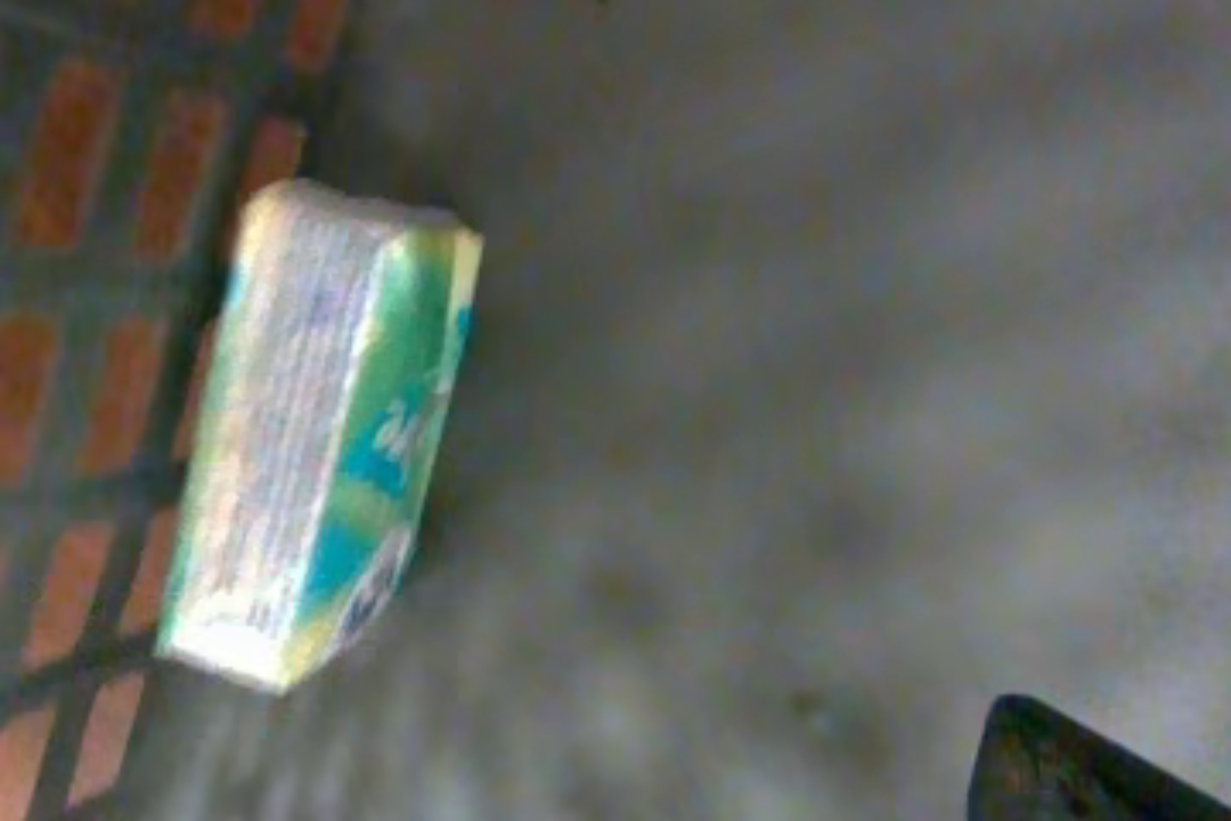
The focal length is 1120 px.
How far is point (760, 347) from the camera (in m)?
0.198
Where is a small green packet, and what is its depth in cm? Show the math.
Pixel: (329, 432)
Opposite edges: (261, 690), (372, 199)
Span in pixels = √((372 − 261)² + (690 − 199)²) = 503 px
Actual span ≈ 7.8 cm
Distance = focal length × actual span ÷ span in pixels = 1120 × 7.8 ÷ 503 = 17.4 cm
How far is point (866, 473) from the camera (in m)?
0.193
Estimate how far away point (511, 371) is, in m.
0.213
